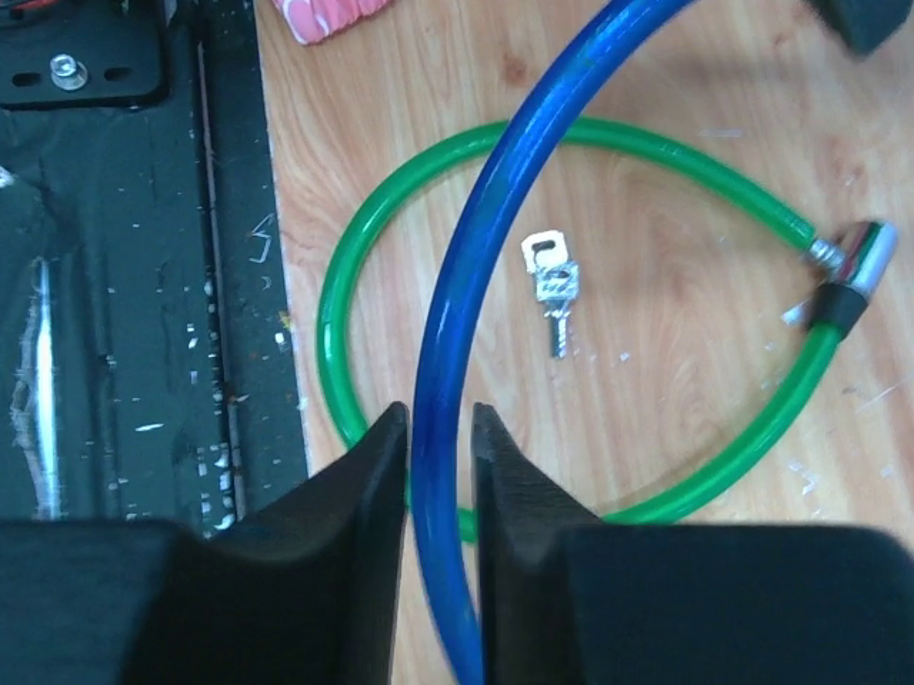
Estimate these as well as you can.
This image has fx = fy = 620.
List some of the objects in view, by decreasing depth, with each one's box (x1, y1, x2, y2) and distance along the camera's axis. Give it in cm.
silver key: [521, 231, 578, 358], 26.8 cm
green cable lock: [316, 118, 847, 542], 25.8 cm

